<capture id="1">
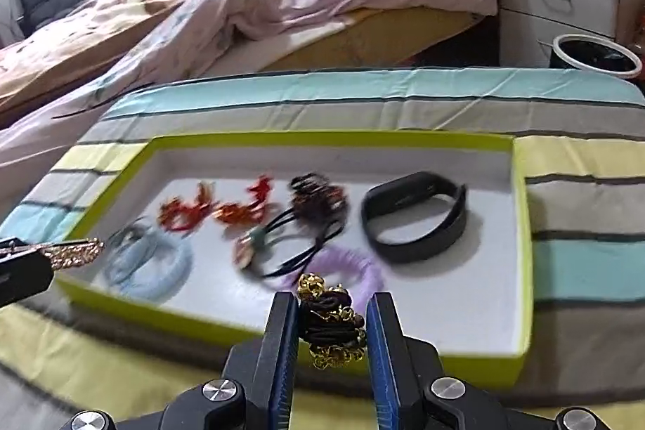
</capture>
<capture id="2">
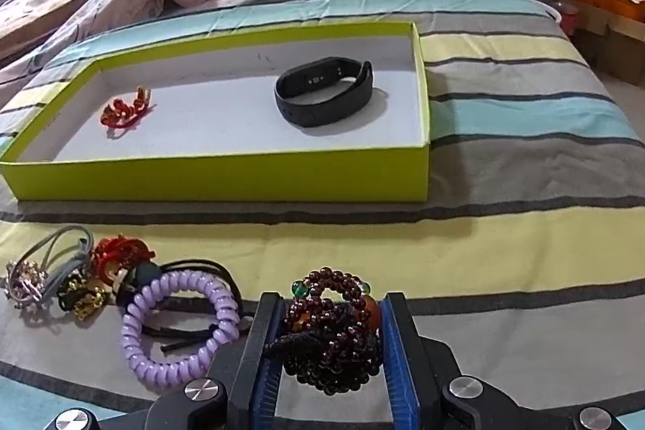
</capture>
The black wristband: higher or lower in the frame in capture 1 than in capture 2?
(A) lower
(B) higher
(A)
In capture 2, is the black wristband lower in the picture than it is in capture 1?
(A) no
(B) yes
(A)
